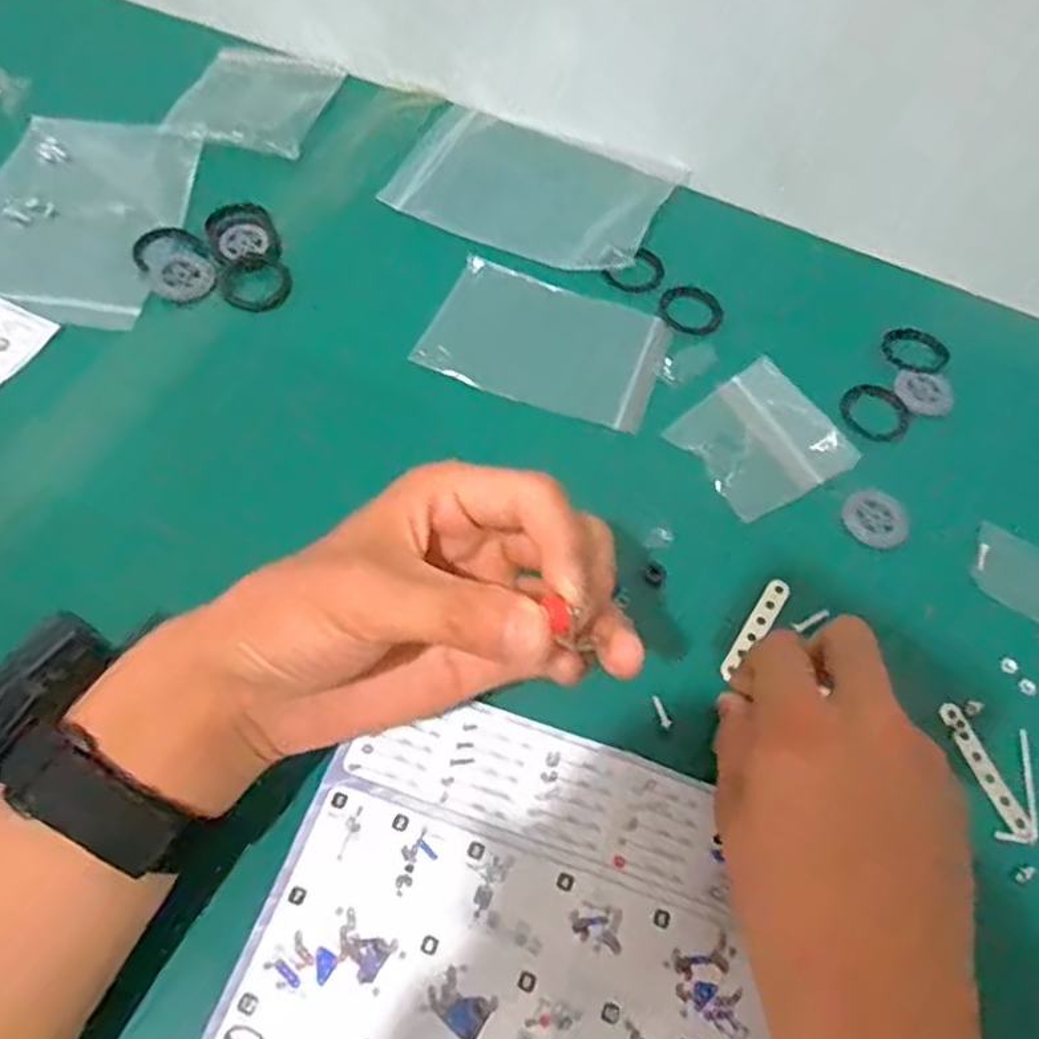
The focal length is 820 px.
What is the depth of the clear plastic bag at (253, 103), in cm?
53.5
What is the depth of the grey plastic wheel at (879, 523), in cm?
41.6
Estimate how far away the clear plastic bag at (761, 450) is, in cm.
43.5
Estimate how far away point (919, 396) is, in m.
0.47
